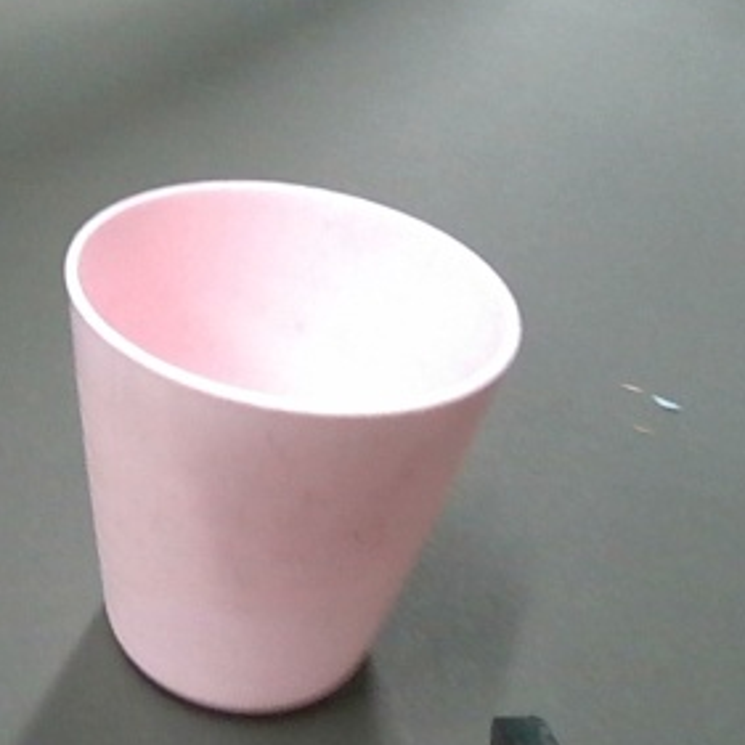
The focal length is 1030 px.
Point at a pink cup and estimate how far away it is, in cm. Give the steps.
Position in the image: (295, 351)
Edge pixels: (281, 183), (332, 690)
Apparent span = √((332 - 281)² + (690 - 183)²) = 510 px
Real span ≈ 9.7 cm
Distance from the camera = focal length × real span / apparent span = 1030 × 9.7 / 510 = 19.6 cm
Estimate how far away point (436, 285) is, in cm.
19.1
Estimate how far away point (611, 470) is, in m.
0.276
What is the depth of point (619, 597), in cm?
23.5
